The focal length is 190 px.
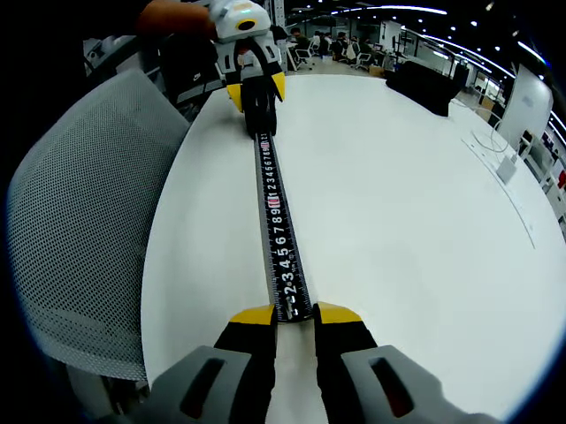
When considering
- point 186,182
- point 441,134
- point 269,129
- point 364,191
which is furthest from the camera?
point 441,134

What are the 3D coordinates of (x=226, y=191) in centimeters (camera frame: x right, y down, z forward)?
(-6.9, -2.8, 19.7)

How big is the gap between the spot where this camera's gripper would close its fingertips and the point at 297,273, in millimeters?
22

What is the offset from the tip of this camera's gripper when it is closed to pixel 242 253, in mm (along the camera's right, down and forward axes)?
(-44, -30, 28)

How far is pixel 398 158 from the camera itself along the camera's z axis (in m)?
0.22

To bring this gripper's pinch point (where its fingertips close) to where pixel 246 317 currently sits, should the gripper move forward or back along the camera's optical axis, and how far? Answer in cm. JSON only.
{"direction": "back", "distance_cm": 4.1}

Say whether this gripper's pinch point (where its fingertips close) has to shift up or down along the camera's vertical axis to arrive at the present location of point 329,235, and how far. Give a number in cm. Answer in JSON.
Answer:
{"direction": "up", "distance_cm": 4.6}

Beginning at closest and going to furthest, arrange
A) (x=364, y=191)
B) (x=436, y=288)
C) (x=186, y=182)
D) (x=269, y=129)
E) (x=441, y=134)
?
(x=436, y=288) → (x=364, y=191) → (x=186, y=182) → (x=269, y=129) → (x=441, y=134)

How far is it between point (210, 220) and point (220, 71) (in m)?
0.23

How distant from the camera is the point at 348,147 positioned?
23.2cm

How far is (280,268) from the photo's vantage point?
13.3cm

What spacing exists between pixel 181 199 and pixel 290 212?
13.2 cm

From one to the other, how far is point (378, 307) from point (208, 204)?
188 mm

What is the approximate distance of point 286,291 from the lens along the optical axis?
121mm

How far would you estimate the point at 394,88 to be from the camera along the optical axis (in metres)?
0.43

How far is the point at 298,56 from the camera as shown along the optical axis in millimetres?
3205

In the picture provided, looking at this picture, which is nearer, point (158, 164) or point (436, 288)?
point (436, 288)

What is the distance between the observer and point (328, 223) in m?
0.17

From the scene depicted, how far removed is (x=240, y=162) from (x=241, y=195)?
57 millimetres

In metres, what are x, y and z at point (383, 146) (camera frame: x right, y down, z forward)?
(0.134, -0.102, 0.233)

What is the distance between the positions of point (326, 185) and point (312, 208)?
0.112ft

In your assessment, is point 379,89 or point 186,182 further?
point 379,89

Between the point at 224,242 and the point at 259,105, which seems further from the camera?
the point at 259,105

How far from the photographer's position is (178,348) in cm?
10.4

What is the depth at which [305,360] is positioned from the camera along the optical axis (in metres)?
0.10

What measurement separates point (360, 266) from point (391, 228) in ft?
0.17

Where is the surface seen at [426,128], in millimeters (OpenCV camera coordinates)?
(281, -182, 279)
